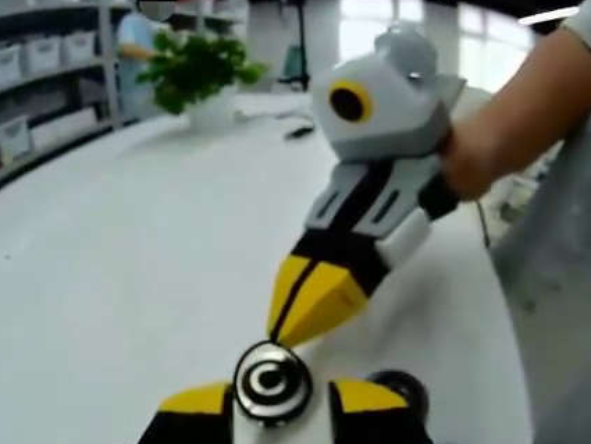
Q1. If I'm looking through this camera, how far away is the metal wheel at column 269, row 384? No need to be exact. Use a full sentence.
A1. In camera coordinates, the metal wheel at column 269, row 384 has a depth of 0.14 m.

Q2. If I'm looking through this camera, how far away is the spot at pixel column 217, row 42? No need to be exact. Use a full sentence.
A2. In camera coordinates, the spot at pixel column 217, row 42 has a depth of 0.67 m.

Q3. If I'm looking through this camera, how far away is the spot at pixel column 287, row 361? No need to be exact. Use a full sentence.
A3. In camera coordinates, the spot at pixel column 287, row 361 has a depth of 0.15 m.

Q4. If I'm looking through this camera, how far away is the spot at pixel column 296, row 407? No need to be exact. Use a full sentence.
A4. In camera coordinates, the spot at pixel column 296, row 407 has a depth of 0.13 m.

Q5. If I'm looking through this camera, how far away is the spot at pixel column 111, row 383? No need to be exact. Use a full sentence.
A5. In camera coordinates, the spot at pixel column 111, row 383 has a depth of 0.14 m.

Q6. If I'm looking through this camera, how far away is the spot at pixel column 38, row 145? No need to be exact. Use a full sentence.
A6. In camera coordinates, the spot at pixel column 38, row 145 has a depth of 1.53 m.

